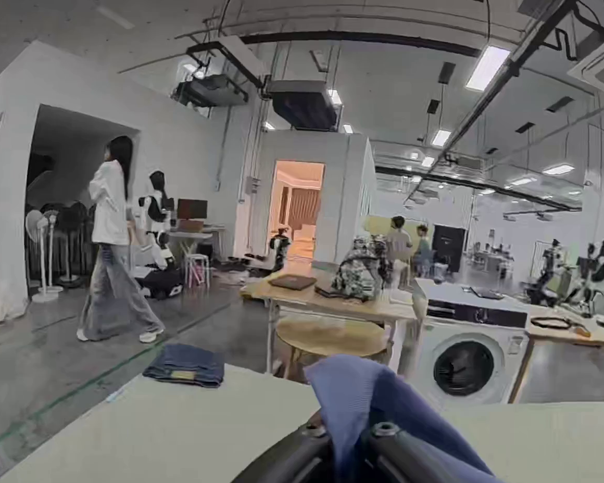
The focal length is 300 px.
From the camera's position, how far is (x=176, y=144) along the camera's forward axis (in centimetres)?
513.6

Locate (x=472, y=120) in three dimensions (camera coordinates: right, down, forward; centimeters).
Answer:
(333.7, -258.6, 508.0)

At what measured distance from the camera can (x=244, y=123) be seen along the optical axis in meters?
5.979

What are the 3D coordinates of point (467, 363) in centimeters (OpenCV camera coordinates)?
(88.6, 65.0, 133.4)

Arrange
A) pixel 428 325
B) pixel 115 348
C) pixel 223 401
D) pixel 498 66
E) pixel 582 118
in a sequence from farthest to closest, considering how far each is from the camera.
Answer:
pixel 582 118 > pixel 498 66 > pixel 115 348 > pixel 428 325 > pixel 223 401

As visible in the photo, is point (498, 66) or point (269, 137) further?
point (269, 137)

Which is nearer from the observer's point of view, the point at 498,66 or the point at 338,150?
the point at 498,66

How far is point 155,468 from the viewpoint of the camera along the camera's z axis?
506 mm

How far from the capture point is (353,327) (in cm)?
198.3

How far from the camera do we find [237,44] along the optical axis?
3409 millimetres

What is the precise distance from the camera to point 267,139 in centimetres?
663.9

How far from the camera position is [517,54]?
8.847 feet

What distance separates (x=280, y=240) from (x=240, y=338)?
1456mm

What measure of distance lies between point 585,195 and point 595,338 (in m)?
5.943

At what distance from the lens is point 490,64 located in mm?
2747

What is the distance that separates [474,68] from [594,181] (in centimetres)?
435.9

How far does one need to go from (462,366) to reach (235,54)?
4472 millimetres

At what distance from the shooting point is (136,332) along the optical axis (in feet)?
7.983

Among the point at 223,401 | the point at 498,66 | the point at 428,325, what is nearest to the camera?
the point at 223,401

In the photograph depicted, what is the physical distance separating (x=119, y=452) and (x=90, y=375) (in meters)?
1.585

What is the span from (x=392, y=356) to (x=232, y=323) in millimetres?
1821

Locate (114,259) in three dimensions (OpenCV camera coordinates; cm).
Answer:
(-153.6, 10.0, 213.9)
